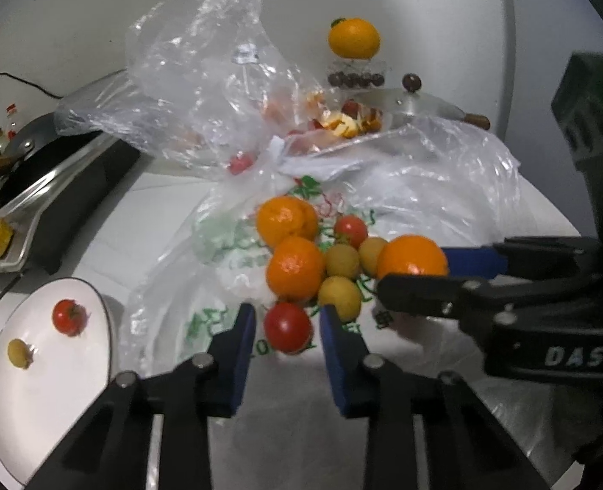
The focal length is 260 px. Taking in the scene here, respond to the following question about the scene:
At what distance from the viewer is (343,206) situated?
0.212m

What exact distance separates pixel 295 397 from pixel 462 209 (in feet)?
0.624

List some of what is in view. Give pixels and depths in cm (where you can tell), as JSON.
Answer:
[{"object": "flat plastic bag", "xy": [211, 279], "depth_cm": 17.9}, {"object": "yellow fruit", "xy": [20, 353]}, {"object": "red tomato", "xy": [69, 316], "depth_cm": 12.7}, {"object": "crumpled clear bag", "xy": [211, 79]}, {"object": "wok", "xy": [33, 163]}, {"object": "white plate", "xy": [46, 393]}]

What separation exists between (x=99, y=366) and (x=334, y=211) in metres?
0.215

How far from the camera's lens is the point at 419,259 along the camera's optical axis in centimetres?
11.9

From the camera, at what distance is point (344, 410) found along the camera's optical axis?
0.218 ft

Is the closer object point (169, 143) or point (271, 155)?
point (271, 155)

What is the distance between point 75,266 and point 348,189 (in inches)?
11.55

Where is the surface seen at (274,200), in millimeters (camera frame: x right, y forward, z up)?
(-19, 181, 31)

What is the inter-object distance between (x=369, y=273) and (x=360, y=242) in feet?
0.074

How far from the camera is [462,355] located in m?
0.125

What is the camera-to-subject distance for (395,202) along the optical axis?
8.34 inches

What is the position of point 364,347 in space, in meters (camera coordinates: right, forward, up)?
(0.024, 0.089, -0.038)

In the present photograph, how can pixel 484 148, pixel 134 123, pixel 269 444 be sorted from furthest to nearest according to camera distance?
pixel 134 123 → pixel 484 148 → pixel 269 444

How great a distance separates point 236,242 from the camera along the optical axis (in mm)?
202

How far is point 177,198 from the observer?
0.914 ft

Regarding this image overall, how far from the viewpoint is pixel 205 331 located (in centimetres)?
14.9

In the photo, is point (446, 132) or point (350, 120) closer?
point (446, 132)
